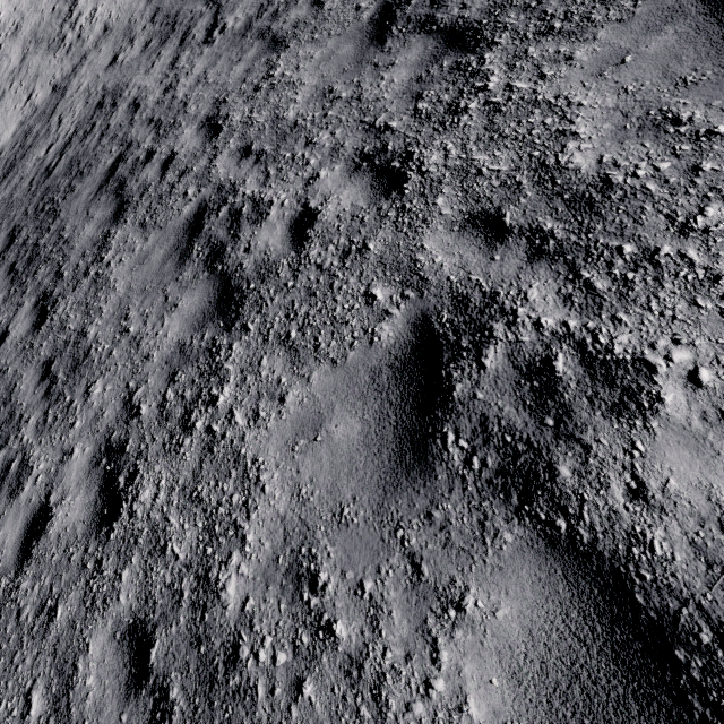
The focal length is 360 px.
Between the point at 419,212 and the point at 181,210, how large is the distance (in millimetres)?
3826

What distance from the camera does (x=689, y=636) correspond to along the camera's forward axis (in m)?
1.56

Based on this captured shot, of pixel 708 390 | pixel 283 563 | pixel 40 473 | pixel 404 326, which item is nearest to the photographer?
pixel 708 390

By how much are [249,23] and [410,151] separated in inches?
273

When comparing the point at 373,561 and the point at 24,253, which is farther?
the point at 24,253

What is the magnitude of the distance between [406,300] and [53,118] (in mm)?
14430

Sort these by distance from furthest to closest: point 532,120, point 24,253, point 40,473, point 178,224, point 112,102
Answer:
point 112,102
point 24,253
point 178,224
point 40,473
point 532,120

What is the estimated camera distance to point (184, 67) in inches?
322

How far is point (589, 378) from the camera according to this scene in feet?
7.06

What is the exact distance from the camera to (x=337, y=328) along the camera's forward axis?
3121mm

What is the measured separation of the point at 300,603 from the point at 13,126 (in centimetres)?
1826

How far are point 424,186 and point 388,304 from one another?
1.33 m

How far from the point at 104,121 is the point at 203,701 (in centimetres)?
1177

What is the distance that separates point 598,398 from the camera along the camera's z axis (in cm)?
209

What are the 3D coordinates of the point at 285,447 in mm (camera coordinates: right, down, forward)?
(-594, 664, 2816)

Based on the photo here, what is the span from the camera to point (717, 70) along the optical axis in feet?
8.87

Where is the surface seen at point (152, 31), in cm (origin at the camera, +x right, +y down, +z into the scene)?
(-618, -975, 1066)

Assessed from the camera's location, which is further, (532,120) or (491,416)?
(532,120)

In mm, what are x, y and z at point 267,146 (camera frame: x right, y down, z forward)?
(-1327, -3028, 5086)

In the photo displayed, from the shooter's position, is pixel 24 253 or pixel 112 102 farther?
pixel 112 102

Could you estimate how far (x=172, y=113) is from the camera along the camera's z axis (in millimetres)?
7270

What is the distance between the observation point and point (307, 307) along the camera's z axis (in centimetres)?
339

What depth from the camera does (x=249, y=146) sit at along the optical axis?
5.30 m
